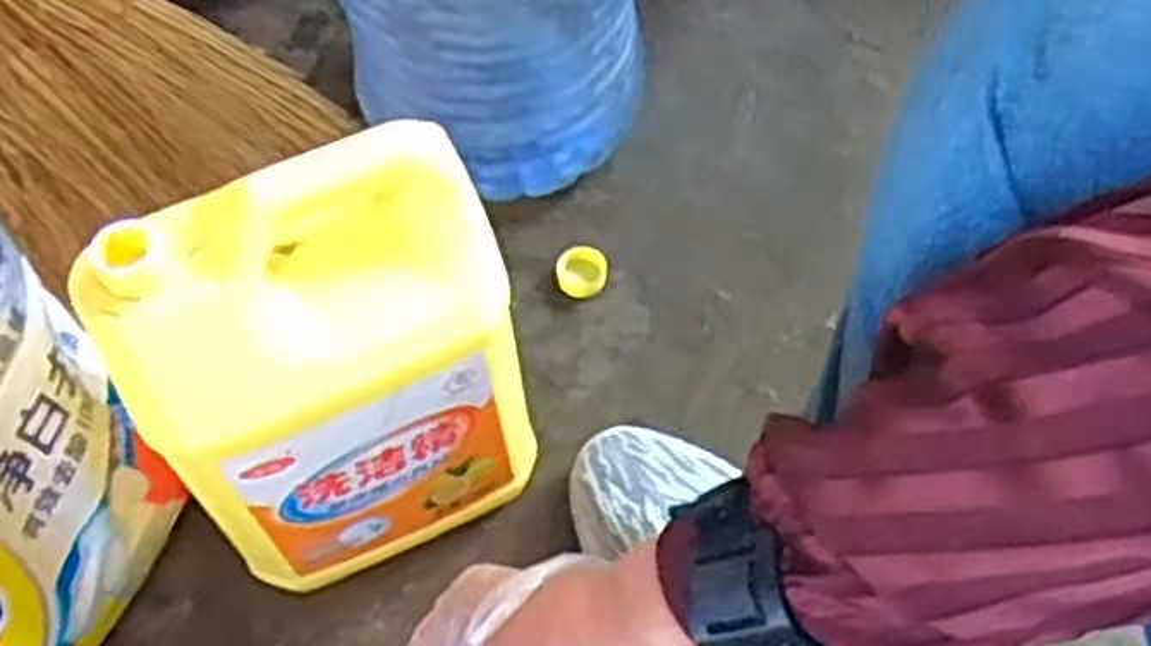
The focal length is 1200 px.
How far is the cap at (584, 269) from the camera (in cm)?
79.4
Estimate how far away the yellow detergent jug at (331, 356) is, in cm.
58.4
